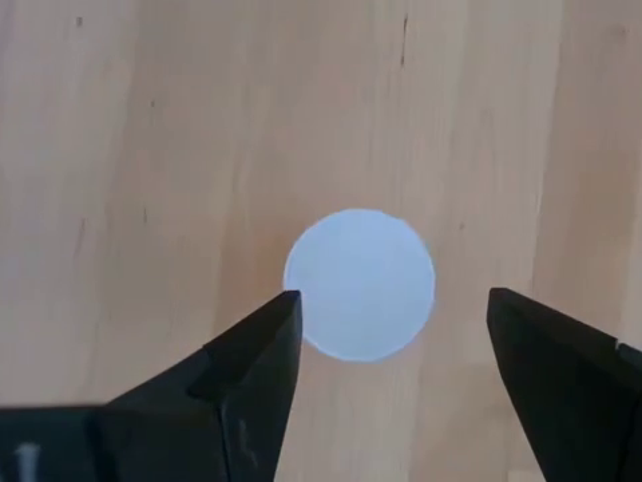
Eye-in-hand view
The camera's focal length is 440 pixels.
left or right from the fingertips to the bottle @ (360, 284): left
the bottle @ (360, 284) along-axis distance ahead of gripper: 17 millimetres
